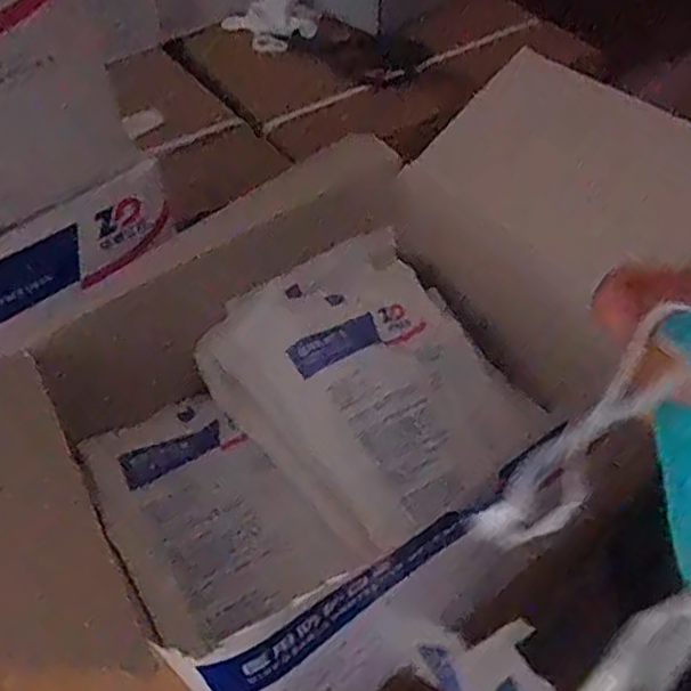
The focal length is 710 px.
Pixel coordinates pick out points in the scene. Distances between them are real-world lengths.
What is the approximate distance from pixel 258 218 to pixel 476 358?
6.99 inches

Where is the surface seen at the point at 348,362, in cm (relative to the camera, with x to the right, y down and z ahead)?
(0.2, 1.0, 41.9)

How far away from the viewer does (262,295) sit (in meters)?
0.443

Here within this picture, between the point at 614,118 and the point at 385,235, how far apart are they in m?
0.189

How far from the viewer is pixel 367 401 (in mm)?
406

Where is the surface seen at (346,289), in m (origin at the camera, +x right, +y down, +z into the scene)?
(0.000, -0.037, 0.461)

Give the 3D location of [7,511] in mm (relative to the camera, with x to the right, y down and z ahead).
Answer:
(-212, 104, 446)

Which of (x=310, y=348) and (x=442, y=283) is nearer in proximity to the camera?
(x=310, y=348)

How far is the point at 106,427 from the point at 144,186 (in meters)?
0.163

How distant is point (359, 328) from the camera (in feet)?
1.428

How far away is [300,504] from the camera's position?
0.390m

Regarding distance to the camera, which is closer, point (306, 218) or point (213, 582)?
point (213, 582)

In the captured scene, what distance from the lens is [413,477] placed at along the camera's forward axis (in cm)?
38.6

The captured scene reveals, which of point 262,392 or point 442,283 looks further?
point 442,283

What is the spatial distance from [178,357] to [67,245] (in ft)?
0.347

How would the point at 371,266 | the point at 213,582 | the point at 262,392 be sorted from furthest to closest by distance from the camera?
the point at 371,266, the point at 262,392, the point at 213,582

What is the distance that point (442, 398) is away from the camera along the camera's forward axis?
0.416 metres

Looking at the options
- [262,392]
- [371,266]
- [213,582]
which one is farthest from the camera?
[371,266]

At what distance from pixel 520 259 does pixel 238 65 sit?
625 millimetres

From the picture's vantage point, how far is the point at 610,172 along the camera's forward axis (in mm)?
323

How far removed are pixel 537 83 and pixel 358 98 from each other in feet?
1.913

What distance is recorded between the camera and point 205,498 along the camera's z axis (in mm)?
399

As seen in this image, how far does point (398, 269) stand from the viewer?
0.474 meters
